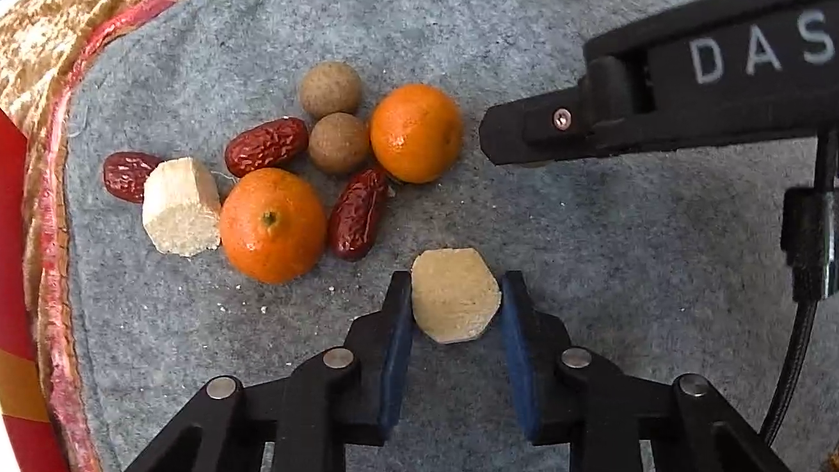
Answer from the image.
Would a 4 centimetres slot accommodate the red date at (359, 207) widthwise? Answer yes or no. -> Yes.
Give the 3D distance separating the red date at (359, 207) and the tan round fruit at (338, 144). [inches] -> approx 0.9 inches
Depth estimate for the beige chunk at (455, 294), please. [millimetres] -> I'd estimate 110 millimetres.
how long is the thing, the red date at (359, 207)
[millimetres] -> About 31 millimetres, I think.
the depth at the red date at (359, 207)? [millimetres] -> 121 millimetres, roughly.
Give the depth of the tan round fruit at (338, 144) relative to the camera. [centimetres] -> It's roughly 12.5 centimetres from the lens.
